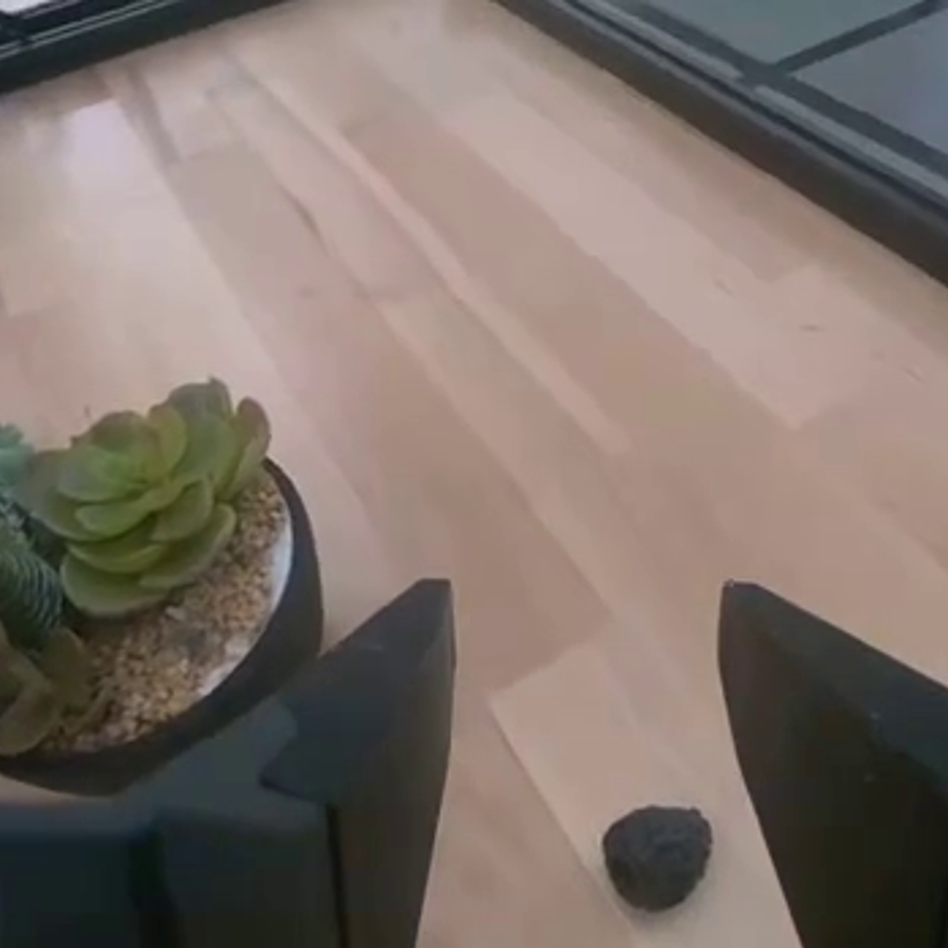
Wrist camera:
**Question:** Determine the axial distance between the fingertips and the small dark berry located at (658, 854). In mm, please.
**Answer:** About 70 mm

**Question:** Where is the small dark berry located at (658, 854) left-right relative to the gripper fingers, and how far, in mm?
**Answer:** Right by 24 mm

